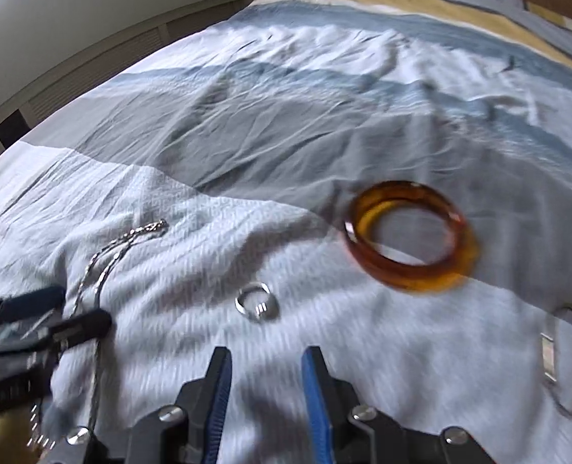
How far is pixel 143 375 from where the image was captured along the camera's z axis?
13.2 centimetres

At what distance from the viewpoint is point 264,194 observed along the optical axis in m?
0.21

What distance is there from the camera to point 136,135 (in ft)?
1.03

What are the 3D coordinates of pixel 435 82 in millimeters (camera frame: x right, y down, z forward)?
(191, -197, 332)

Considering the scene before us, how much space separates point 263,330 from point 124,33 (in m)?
1.48

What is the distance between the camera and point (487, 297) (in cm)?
14.1

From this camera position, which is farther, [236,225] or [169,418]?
[236,225]

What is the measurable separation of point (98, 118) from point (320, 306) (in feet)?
1.46

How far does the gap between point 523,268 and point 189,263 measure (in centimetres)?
20.3

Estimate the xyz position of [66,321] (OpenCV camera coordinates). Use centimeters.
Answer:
(-11.7, 4.4, 13.1)

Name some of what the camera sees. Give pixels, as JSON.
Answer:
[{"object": "small silver ring", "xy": [256, 302]}, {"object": "amber bangle", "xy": [411, 242]}]

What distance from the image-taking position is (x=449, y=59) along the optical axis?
416mm

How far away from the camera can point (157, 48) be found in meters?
1.23

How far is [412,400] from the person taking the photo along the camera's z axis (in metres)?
0.11

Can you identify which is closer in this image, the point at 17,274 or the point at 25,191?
the point at 17,274

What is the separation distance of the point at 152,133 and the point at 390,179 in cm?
24.9

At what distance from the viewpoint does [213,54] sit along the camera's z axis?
524 mm

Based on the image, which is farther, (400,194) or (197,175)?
(197,175)
